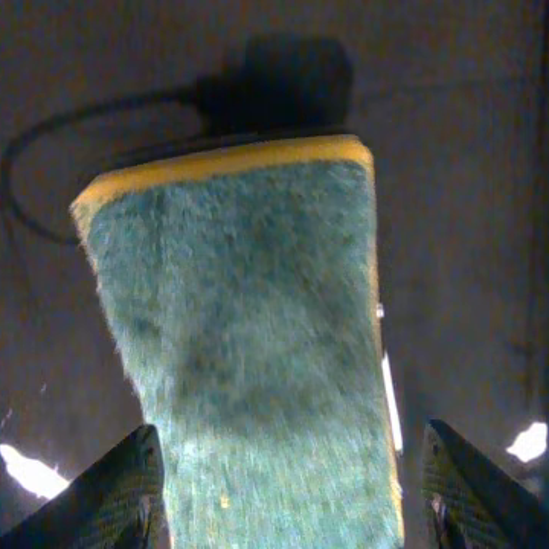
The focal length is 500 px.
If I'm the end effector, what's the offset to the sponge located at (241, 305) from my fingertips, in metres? left: 0.01, up: 0.03 and forward: 0.01
